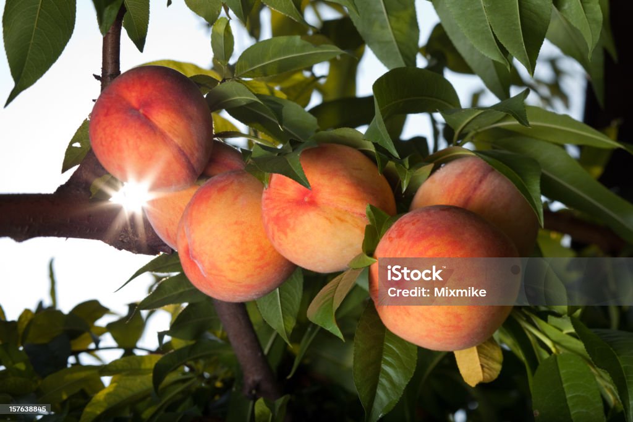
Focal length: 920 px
Q1. Am I right that the peach located at column 441, row 243 is wider than 5 cm? Write 1 for yes and 0 for no.
A1. 1

Q2. The narrow leaf located at column 282, row 55: how wide (centimetres)? Roughly is fine.
A2. 2 cm

Q3. wondering how long the cluster of peaches is
Use centimetres. Roughly is fine.
A3. 23 cm

Q4. Tell me the distance from the camera to the narrow leaf located at column 282, row 55. Use centimetres. Roughly is fine.
A4. 54 cm

